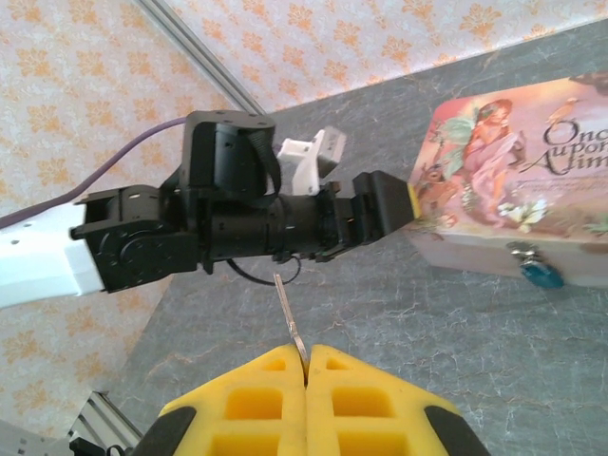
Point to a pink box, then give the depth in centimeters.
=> (503, 161), 34 cm
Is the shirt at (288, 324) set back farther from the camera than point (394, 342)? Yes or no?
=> I can't spot any shirt.
